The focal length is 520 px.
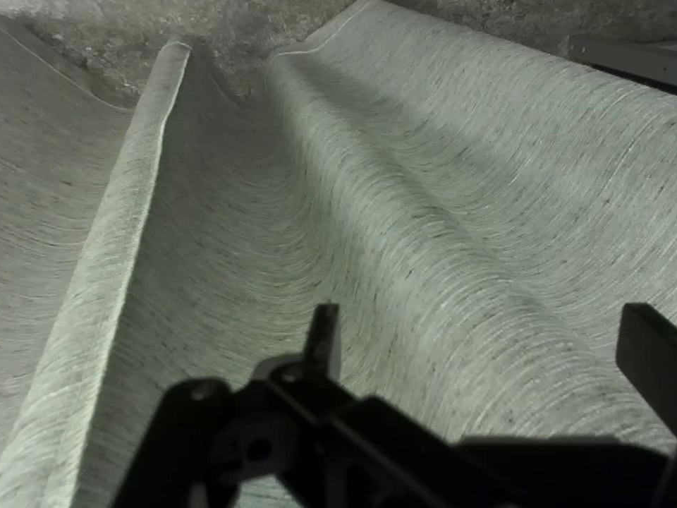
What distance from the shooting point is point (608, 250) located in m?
0.350

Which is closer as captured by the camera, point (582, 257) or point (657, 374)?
point (657, 374)

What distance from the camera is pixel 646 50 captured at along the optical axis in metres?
1.063

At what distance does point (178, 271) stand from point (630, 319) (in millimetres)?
305

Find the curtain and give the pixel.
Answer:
(418,233)

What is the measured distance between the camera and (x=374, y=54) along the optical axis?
2.716ft

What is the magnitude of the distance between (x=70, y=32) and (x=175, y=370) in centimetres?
105.0

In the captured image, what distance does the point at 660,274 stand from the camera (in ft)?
1.024

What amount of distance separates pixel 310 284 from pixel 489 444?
1.199ft

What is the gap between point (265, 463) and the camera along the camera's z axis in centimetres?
11.7

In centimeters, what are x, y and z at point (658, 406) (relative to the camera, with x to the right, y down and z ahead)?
(8.4, 4.0, 13.1)

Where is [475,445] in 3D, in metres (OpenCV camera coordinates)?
(0.025, 0.035, 0.093)

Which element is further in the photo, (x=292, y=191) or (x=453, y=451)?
(x=292, y=191)

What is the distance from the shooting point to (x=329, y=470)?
0.098 m

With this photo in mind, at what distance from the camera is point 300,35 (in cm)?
117.1

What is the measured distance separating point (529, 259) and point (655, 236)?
89 mm

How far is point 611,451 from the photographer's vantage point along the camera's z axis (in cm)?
9.0

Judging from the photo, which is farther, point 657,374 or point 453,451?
point 657,374
